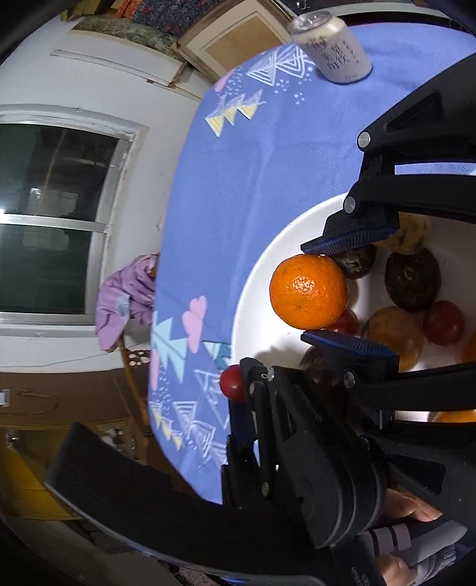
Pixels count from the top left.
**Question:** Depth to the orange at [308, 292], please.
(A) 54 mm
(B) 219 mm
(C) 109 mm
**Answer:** C

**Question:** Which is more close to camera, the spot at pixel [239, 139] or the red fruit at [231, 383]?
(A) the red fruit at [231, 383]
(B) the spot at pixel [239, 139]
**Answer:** A

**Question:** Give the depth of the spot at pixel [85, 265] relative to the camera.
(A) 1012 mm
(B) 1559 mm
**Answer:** A

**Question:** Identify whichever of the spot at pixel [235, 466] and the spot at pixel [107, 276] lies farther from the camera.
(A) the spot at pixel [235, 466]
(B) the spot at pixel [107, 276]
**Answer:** B

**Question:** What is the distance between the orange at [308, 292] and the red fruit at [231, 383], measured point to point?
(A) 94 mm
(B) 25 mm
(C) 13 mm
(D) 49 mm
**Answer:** A

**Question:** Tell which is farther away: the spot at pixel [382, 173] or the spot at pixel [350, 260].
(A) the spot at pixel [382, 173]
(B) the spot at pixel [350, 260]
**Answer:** B

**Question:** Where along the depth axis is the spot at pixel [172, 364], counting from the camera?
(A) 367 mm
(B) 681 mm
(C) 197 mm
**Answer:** A

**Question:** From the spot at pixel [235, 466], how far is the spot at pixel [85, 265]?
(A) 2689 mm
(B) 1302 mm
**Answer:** B

